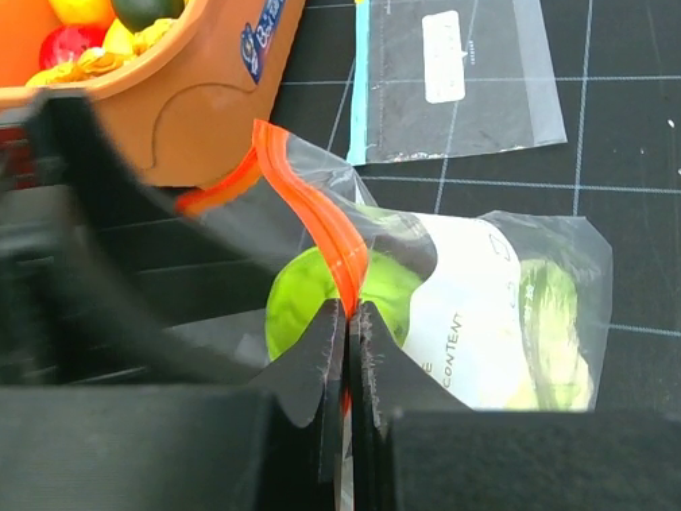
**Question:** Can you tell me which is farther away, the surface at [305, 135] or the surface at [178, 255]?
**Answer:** the surface at [305, 135]

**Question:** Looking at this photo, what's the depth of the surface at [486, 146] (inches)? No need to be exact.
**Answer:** 17 in

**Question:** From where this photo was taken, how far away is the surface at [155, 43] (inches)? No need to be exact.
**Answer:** 13 in

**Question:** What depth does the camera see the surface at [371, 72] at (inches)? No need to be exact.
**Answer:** 20 in

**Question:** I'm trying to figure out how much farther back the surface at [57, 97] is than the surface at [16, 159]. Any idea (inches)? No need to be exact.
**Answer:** 1 in

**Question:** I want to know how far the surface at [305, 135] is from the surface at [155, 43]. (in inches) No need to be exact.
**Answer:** 7 in

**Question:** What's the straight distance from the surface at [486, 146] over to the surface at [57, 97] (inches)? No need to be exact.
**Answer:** 13 in

